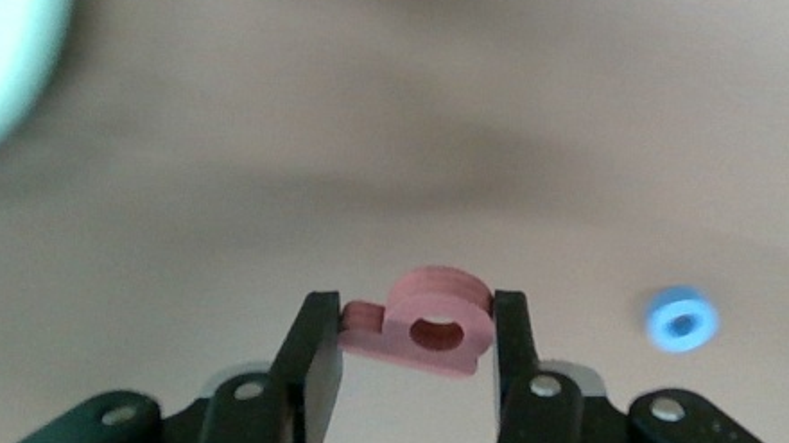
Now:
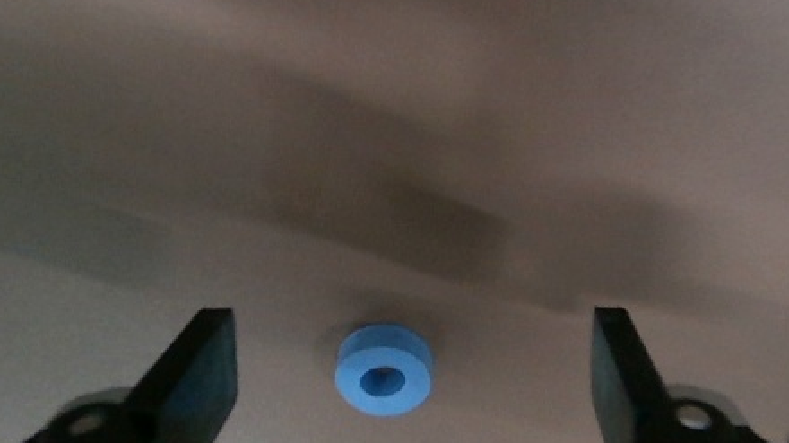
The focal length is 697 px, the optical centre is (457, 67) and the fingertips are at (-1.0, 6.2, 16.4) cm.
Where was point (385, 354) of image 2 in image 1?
[680, 308]
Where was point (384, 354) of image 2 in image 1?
[679, 308]
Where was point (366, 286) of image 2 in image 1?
[654, 259]
